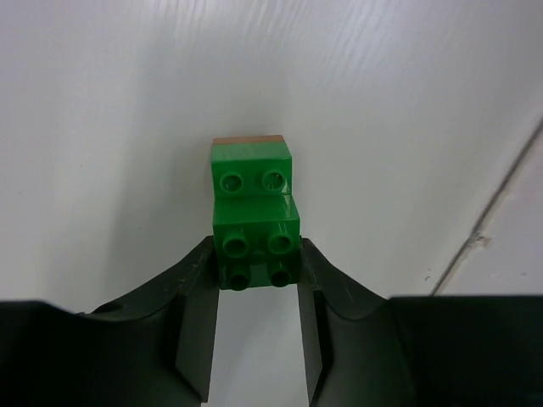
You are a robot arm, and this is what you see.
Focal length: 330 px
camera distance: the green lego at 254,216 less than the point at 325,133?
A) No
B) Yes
B
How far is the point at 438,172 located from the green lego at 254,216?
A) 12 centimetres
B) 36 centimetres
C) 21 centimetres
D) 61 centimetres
A
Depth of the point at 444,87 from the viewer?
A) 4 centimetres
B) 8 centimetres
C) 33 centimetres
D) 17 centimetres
D
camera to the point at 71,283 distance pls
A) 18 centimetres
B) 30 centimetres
A
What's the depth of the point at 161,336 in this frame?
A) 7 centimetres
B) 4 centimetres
A
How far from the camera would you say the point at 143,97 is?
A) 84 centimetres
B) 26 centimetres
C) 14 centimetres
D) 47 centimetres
C
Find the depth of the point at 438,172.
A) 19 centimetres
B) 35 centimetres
A
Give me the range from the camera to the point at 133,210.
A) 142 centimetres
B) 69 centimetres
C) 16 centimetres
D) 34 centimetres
C
